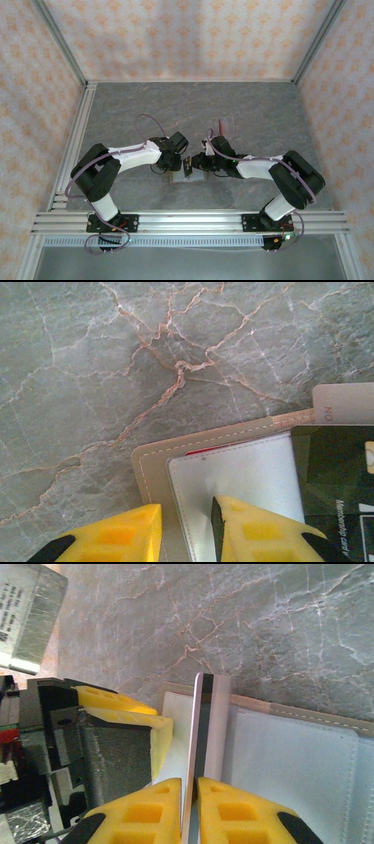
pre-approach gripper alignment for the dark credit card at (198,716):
right: 0.4 centimetres; up: 2.3 centimetres
